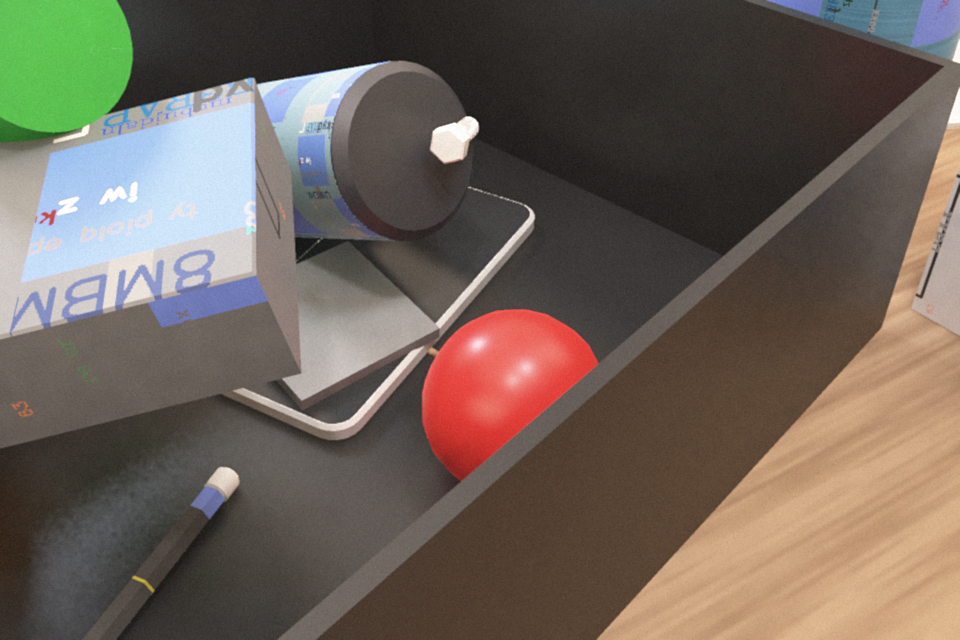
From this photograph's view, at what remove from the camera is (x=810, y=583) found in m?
0.35

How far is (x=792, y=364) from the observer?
0.36 m

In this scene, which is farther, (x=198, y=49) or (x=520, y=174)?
(x=520, y=174)

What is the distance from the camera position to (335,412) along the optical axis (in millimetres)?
393

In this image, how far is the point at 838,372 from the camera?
0.42 m

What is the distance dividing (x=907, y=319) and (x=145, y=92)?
343 mm

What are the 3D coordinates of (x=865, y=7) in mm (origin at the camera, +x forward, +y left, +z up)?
(415, -150, 122)

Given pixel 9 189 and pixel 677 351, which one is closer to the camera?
pixel 677 351

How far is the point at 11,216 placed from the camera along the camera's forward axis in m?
0.29

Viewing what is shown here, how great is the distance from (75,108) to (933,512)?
1.019ft

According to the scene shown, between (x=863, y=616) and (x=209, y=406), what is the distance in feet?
0.80

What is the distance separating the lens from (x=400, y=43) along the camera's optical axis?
55.1cm

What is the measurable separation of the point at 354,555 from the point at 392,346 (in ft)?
0.29

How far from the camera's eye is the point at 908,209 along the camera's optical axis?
38.9cm

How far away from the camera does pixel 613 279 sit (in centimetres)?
46.2

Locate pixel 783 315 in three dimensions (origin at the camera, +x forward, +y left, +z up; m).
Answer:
(0.331, -0.094, 0.001)

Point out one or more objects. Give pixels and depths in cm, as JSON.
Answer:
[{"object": "tile", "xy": [349, 323], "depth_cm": 41.9}]

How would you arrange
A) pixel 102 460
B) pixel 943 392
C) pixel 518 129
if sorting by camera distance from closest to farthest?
pixel 102 460
pixel 943 392
pixel 518 129
